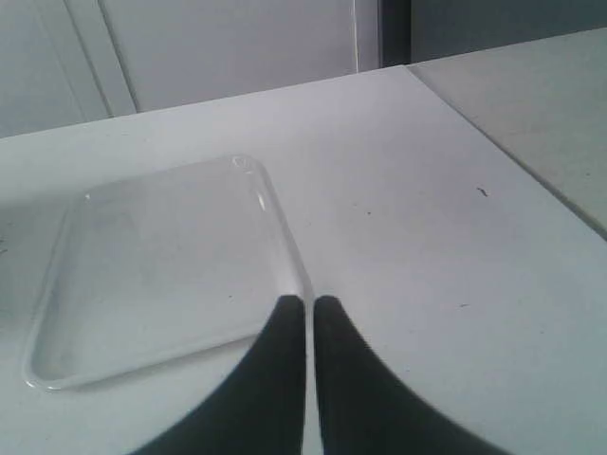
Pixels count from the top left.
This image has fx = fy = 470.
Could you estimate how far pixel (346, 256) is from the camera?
The depth is 14.4 in.
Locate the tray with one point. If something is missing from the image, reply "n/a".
(162, 275)
